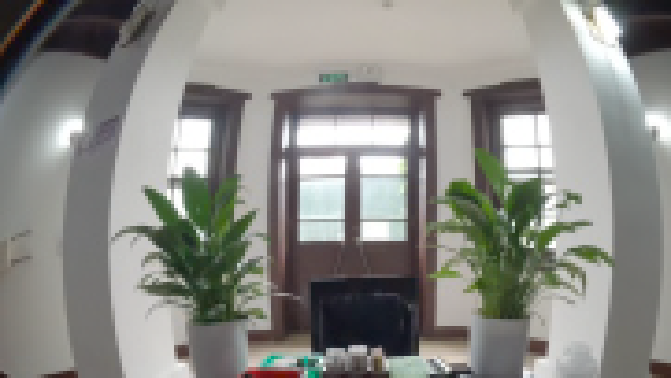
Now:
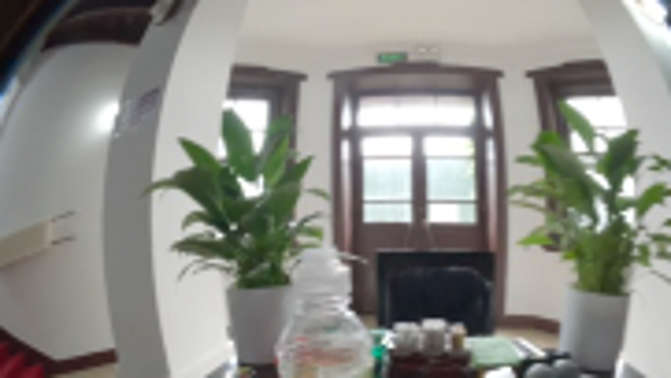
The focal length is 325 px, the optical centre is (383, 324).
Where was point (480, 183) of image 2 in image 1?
[411, 201]
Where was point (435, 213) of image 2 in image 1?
[367, 231]
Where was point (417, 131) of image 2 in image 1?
[353, 150]
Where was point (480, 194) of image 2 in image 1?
[410, 212]
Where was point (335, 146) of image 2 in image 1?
[273, 166]
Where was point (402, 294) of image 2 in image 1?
[333, 318]
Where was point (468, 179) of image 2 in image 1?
[400, 198]
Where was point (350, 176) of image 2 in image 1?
[286, 195]
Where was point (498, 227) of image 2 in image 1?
[427, 244]
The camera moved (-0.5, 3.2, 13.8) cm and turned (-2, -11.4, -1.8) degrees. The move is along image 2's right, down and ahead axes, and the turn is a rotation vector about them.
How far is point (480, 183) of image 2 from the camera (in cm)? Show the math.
Match in image 1: (411, 201)
Lens distortion: too large to triangulate
Depth: about 301.5 cm
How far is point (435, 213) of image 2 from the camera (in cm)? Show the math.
Match in image 1: (367, 231)
Lens distortion: small
With the camera's turn undone = (367, 231) rotated by (2, 11.4, 1.8) degrees = (435, 218)
Disparity in y = 218 - 213 = 5 px, too small to triangulate
Depth: about 320.6 cm
